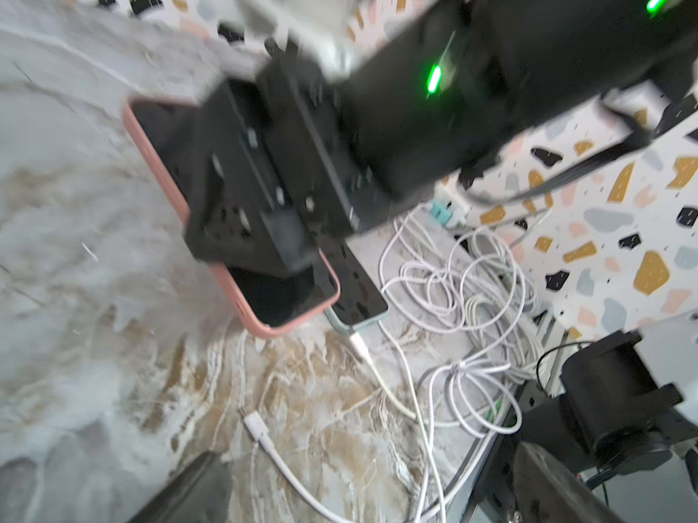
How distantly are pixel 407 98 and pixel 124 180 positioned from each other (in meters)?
0.291

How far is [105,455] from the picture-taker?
0.186m

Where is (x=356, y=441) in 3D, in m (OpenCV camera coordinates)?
(0.007, 0.132, 0.255)

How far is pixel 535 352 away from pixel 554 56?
1.437 ft

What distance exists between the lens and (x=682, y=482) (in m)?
0.438

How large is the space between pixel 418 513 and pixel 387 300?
0.194 metres

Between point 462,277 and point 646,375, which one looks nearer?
point 646,375

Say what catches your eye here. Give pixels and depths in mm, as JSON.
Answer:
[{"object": "pink-cased phone", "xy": [283, 301], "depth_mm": 196}, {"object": "white plug", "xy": [257, 425], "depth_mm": 228}, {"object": "bench", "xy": [31, 224], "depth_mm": 248}, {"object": "green-cased phone", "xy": [360, 286], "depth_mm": 353}]

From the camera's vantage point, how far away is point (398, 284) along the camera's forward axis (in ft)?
1.333

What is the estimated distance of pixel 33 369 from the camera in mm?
197

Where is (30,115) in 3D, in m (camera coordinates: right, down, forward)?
(-0.268, -0.116, 0.308)

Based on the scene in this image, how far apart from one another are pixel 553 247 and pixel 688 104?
23.7 cm

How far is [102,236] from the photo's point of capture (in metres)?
0.266

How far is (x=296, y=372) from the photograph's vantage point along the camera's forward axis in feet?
0.880

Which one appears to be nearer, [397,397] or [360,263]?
[397,397]

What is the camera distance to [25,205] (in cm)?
25.4

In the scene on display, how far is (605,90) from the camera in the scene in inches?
3.65

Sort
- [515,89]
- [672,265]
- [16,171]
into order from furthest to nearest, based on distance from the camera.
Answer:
1. [672,265]
2. [16,171]
3. [515,89]
